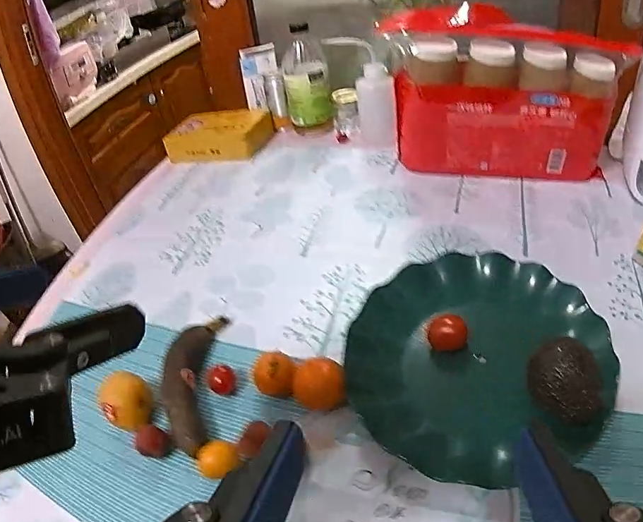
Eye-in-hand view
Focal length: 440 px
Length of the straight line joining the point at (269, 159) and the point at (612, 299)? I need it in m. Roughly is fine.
0.54 m
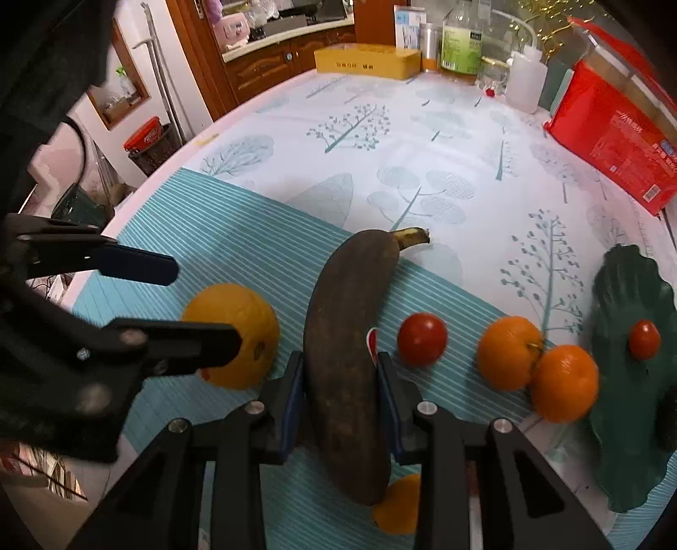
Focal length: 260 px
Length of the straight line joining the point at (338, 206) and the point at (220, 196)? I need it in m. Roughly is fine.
0.12 m
